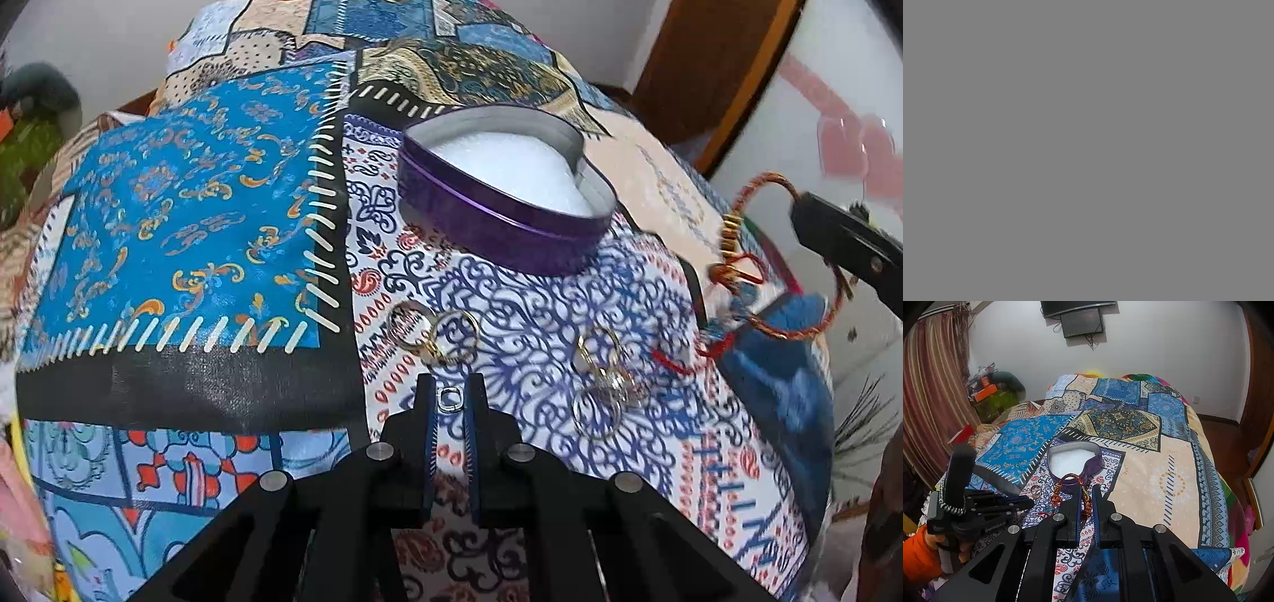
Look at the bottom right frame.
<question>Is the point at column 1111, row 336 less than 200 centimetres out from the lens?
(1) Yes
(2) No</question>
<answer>(1) Yes</answer>
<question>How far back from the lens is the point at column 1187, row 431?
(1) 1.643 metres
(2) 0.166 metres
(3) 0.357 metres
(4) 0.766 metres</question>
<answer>(3) 0.357 metres</answer>
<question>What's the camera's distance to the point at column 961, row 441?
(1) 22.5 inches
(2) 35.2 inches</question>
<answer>(2) 35.2 inches</answer>
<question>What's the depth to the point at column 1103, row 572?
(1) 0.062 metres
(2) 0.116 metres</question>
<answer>(2) 0.116 metres</answer>
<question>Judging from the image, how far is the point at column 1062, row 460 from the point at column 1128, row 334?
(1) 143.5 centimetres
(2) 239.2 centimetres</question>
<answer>(1) 143.5 centimetres</answer>
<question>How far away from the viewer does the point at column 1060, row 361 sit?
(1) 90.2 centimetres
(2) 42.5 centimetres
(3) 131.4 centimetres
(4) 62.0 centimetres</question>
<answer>(3) 131.4 centimetres</answer>
